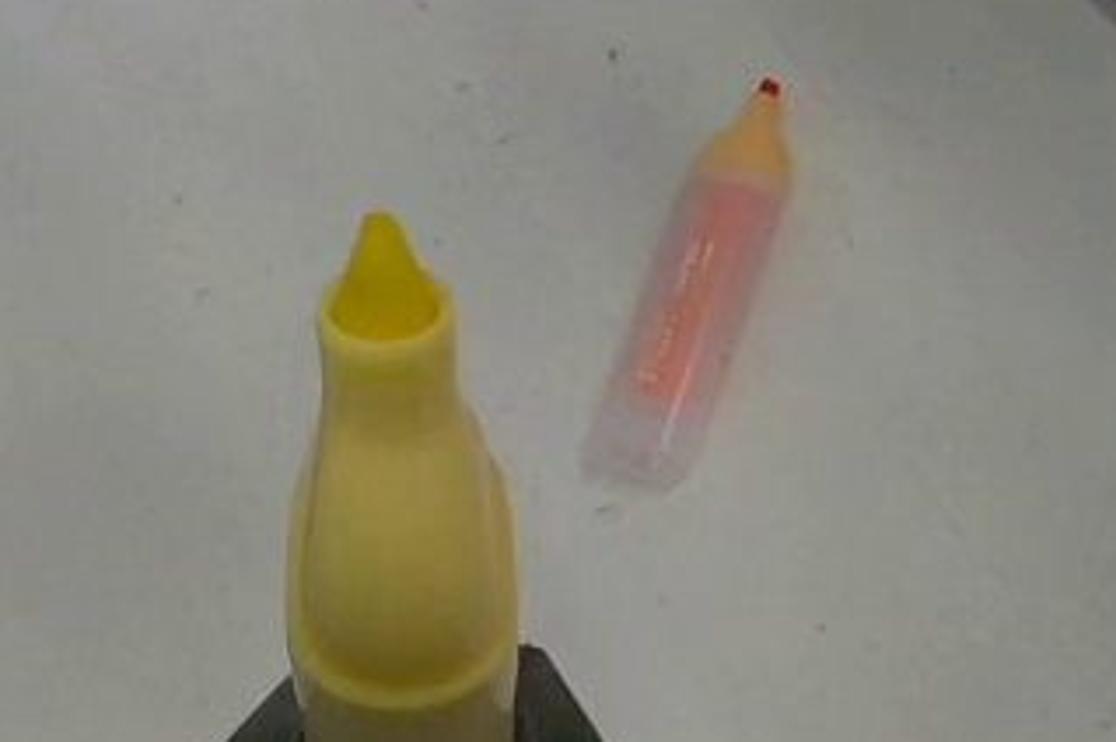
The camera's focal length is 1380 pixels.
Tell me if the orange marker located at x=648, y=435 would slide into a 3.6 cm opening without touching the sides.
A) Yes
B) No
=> A
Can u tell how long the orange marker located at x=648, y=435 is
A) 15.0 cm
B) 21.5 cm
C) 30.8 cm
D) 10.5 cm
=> D
